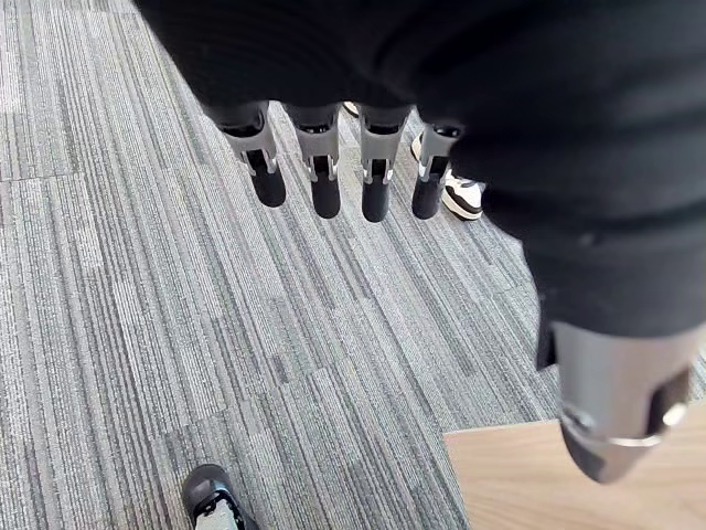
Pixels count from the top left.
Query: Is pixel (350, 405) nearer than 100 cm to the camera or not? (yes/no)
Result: yes
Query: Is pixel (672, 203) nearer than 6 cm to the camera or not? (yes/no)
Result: yes
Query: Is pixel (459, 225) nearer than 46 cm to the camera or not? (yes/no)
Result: no
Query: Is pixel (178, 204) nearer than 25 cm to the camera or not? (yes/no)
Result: no
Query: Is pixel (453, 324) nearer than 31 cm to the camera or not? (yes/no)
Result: no
